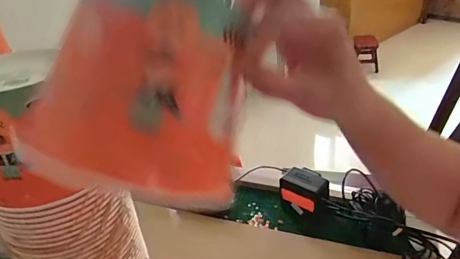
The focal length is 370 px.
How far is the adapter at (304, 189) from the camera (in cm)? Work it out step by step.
Edges: (279, 189), (329, 190)
Real size: about 8.8 cm
Apparent size = sqrt((329 - 279)^2 + (190 - 189)^2) = 50 px
Depth = focal length * real size / apparent size = 370 * 8.8 / 50 = 65.1 cm
